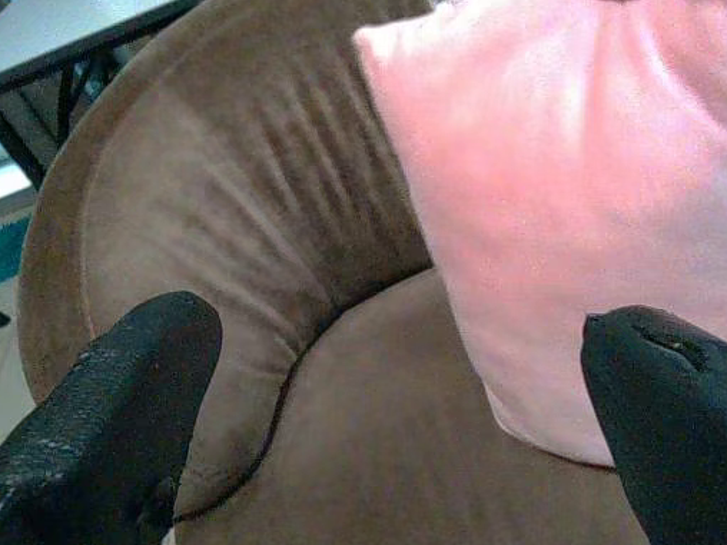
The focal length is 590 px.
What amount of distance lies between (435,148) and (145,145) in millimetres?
353

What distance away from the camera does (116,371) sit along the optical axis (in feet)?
0.232

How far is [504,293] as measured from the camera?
1.340 ft

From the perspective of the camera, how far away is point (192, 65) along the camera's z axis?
0.635m

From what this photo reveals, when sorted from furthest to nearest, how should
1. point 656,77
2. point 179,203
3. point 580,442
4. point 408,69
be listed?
point 179,203, point 580,442, point 408,69, point 656,77

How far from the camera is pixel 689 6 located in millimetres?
270

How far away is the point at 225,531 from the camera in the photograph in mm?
595

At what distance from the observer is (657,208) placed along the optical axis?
31.6 centimetres

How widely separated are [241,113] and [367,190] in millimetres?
167

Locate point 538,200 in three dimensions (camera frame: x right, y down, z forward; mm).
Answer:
(105, -43, 353)

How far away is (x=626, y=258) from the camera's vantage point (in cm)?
34.2

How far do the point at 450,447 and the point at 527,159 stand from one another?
1.038 ft

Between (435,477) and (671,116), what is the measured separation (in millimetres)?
376

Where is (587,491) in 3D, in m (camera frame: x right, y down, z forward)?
(0.190, 0.185, 0.497)

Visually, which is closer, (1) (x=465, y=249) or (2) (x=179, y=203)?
(1) (x=465, y=249)

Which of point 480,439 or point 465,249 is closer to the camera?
point 465,249

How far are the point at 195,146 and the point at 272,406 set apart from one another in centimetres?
29.9

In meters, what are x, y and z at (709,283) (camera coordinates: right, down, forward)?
(0.196, 0.007, 0.336)

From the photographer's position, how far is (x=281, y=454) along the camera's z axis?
63.3 cm

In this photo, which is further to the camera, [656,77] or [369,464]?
[369,464]

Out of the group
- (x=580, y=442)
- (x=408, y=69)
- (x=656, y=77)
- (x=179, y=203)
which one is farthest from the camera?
(x=179, y=203)

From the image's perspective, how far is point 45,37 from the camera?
0.829m

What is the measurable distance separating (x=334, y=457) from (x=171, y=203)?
0.309m
